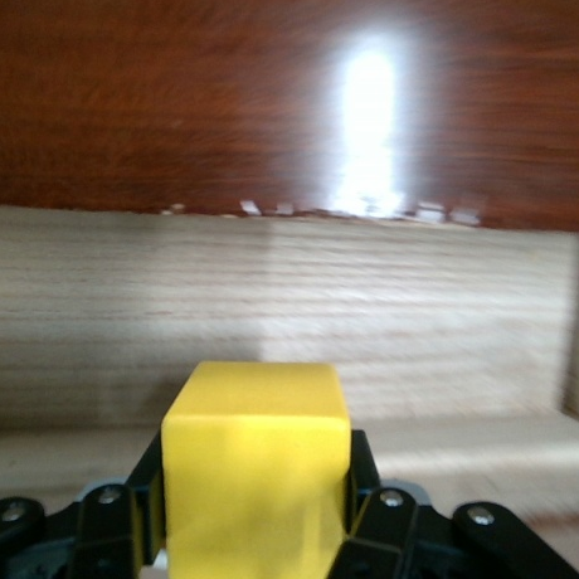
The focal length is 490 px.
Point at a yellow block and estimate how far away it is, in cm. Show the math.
Pixel: (253, 433)
Edge pixels: (164, 470), (346, 470)
Span in pixels = 346 - 164 = 182 px
Actual span ~ 4.8 cm
Distance = focal length * actual span / span in pixels = 490 * 4.8 / 182 = 12.9 cm
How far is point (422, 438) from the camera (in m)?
0.231
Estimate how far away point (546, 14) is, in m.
0.147
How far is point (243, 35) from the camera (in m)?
0.133
